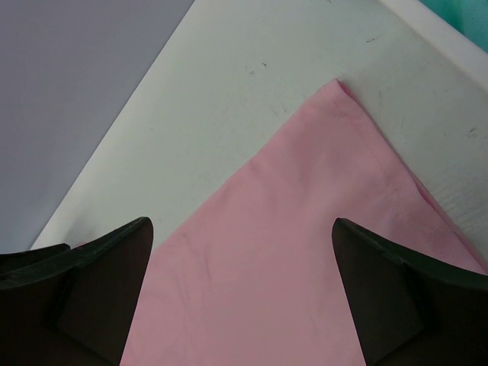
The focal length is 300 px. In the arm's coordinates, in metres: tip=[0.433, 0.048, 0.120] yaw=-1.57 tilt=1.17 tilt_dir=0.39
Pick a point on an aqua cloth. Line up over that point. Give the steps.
Aqua cloth: at (467, 15)
Where the gripper would land: (336, 223)
Offset right in the image ≈ 0.096 m
Offset up in the image ≈ 0.110 m
Image right, in the arm's axes = (cos(yaw), sin(yaw)) = (cos(-1.57), sin(-1.57)) = (0.001, -1.000)
Image up, in the arm's axes = (-sin(yaw), cos(yaw)) = (1.000, 0.001)
Move = offset right * image right + offset up * image up = 0.096 * (0.001, -1.000) + 0.110 * (1.000, 0.001) = (0.110, -0.096) m
New position = tip + move = (0.433, 0.048) + (0.110, -0.096) = (0.543, -0.048) m
Length of the move = sqrt(0.110^2 + (-0.096)^2) = 0.146 m
Lined up already (within 0.02 m)? 0.146 >= 0.02, so no
